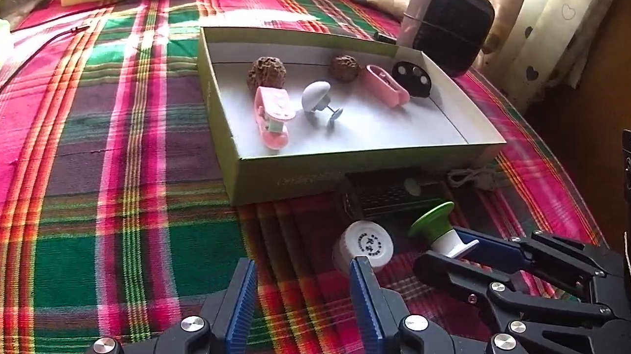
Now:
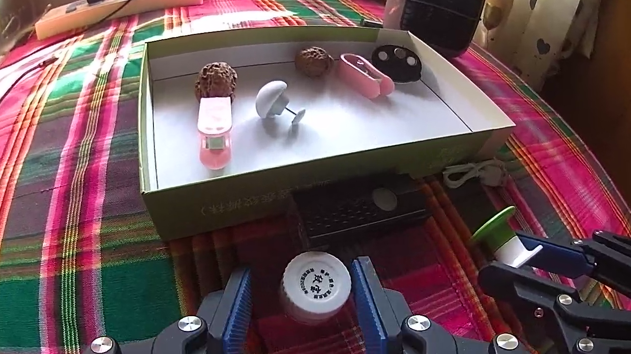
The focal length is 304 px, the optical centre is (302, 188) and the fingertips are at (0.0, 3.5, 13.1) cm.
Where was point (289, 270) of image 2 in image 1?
[349, 233]
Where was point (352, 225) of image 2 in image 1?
[392, 203]
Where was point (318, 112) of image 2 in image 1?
[350, 112]
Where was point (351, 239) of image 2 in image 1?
[391, 215]
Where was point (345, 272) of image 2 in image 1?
[388, 239]
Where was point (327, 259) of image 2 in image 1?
[375, 228]
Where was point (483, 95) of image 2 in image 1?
[480, 114]
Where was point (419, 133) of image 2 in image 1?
[429, 140]
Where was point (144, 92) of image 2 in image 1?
[209, 72]
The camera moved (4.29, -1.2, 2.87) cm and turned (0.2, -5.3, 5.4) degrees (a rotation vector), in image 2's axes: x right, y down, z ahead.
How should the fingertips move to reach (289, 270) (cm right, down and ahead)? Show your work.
Same point in image 1: (349, 233)
Lens distortion: small
With the camera's turn undone = (349, 233) rotated by (-0.2, 5.3, -5.4) degrees = (382, 229)
Shift in x = 382 - 289 = 93 px
Pixels from centre = 382 - 302 = 80 px
Depth = (focal length * move right - pixels from centre * move ahead) / shift = (304 * 4.29 - 80 * 2.87) / 93 = (1304.16 - 229.6) / 93 = 1074.56 / 93 = 11.6 cm
Right of the camera = (x - centre x) * depth / focal length = (289 - 302) * 11.6 / 304 = -0.5 cm
Down from the camera = (y - centre y) * depth / focal length = (270 - 188) * 11.6 / 304 = 3.1 cm
From the fingertips = (right, down, depth) - fingertips = (-0.5, 3.1, 11.6) - (0.0, 3.5, 13.1) = (-0.5, -0.4, -1.5) cm
Is that point where the fingertips would close? yes
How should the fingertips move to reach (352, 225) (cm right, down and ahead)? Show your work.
Same point in image 1: (392, 203)
Lens distortion: small
With the camera's turn undone = (392, 203) rotated by (-0.2, 5.3, -5.4) degrees = (425, 194)
Shift in x = 425 - 352 = 73 px
Pixels from centre = 425 - 302 = 123 px
Depth = (focal length * move right - pixels from centre * move ahead) / shift = (304 * 4.29 - 123 * 2.87) / 73 = (1304.16 - 353.01) / 73 = 951.15 / 73 = 13.0 cm
Right of the camera = (x - centre x) * depth / focal length = (352 - 302) * 13.0 / 304 = 2.1 cm
Down from the camera = (y - centre y) * depth / focal length = (225 - 188) * 13.0 / 304 = 1.6 cm
From the fingertips = (right, down, depth) - fingertips = (2.1, 1.6, 13.0) - (0.0, 3.5, 13.1) = (2.1, -1.9, -0.1) cm
Is that point where the fingertips would close? no
